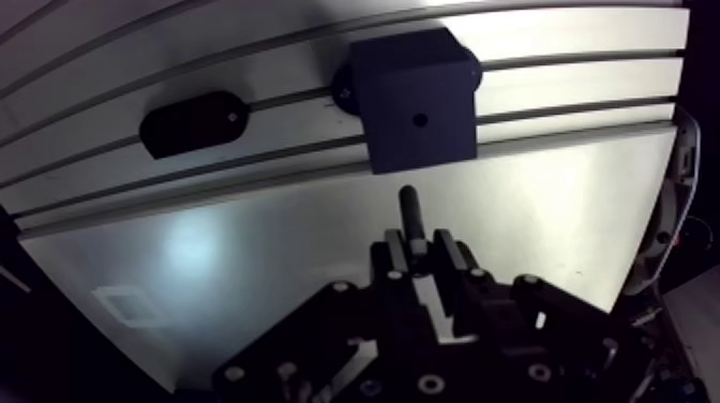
Between pixel (535, 293) and the block located at (416, 100), the nearer to the camera turns out to be pixel (535, 293).
The vector from pixel (692, 152) to pixel (535, 293) has a length of 378mm.
Pixel (371, 136) appears at a camera distance of 265mm.
Pixel (30, 182) has a depth from the camera of 379mm.
In camera coordinates, pixel (78, 236) has a depth of 415mm.
From the lens, pixel (124, 185) is about 386mm away.
